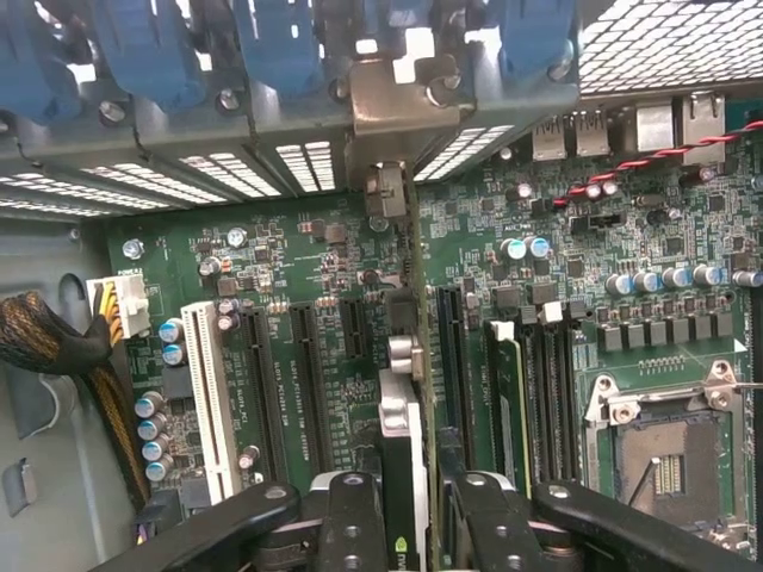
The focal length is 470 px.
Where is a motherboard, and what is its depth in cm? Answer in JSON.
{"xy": [531, 285], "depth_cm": 19.9}
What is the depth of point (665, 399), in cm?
20.4
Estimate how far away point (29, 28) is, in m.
0.068
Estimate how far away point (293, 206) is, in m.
0.193
